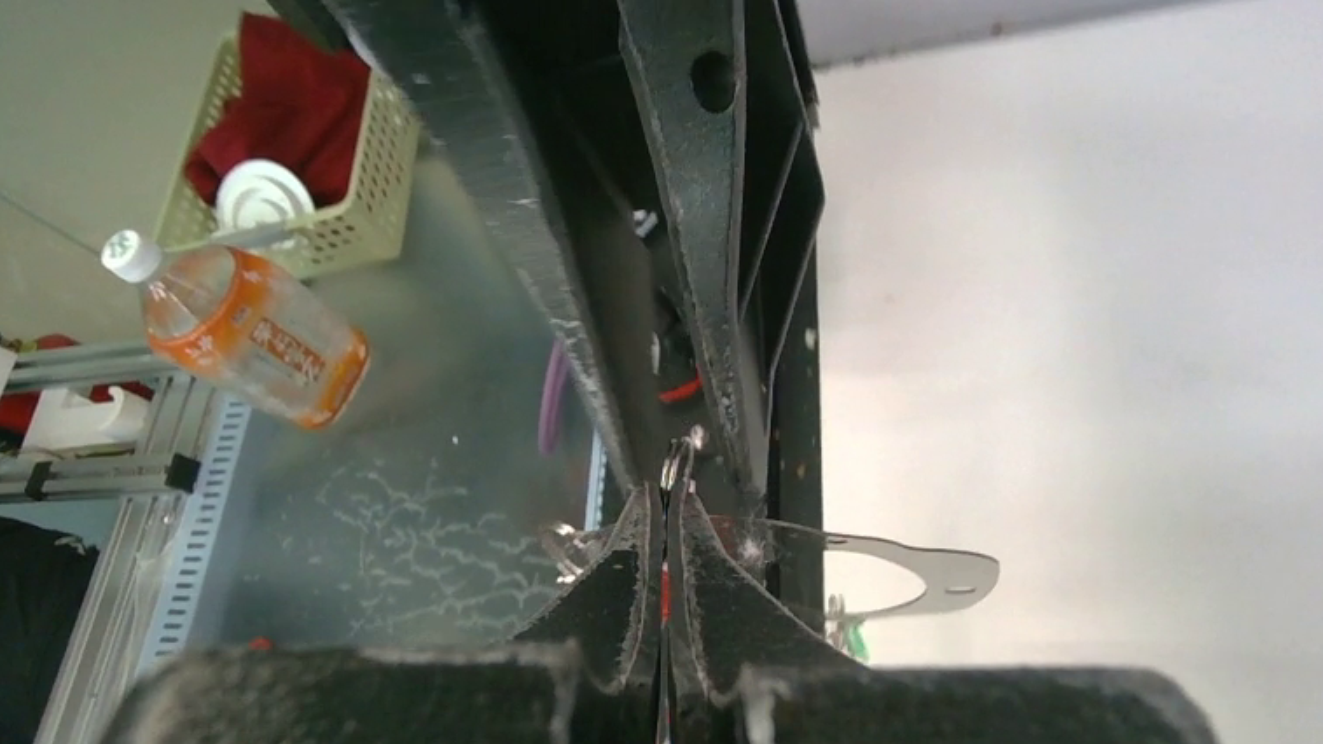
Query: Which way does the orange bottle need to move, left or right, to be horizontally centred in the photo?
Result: right
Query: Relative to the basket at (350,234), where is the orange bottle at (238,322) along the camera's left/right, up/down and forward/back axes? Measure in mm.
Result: 19 mm left, 94 mm down, 137 mm back
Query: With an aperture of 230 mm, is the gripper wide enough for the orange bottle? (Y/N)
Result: Y
